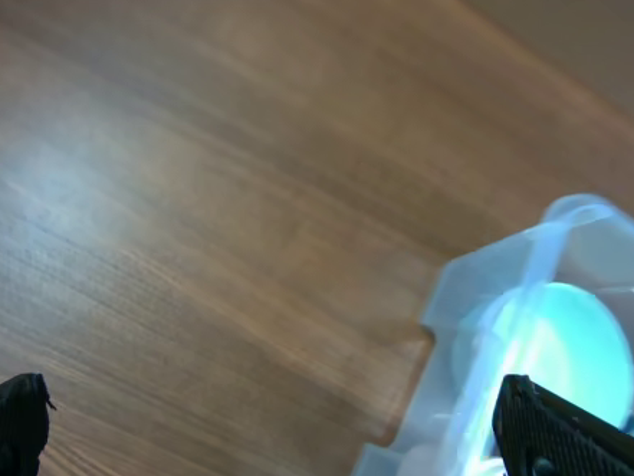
### Which has the larger distance to the camera, the surface at <571, 419> or the pale bowl at <568, 338>?
The pale bowl at <568, 338>

### Which has the larger distance to the camera, the surface at <233, 147> or the surface at <378, 9>?
The surface at <378, 9>

### Which has the larger distance to the camera, the surface at <131, 334> or the surface at <483, 108>?
The surface at <483, 108>

### camera to the surface at <591, 12> distance pls
422 mm

### How far back from the lens is the surface at <400, 97>?
423 mm

### Estimate the distance that separates the surface at <400, 97> and the pale bowl at <568, 338>.
242 mm

### what's the real distance the surface at <483, 108> to the surface at <378, 9>
134 mm

